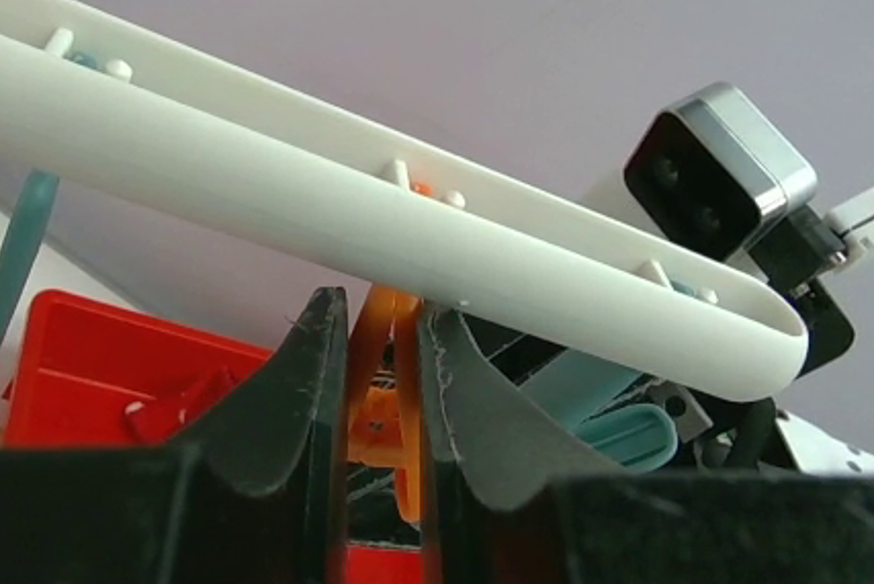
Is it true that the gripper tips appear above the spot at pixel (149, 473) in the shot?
yes

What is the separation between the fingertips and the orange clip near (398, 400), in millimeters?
21 mm

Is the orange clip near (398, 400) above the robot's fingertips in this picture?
no

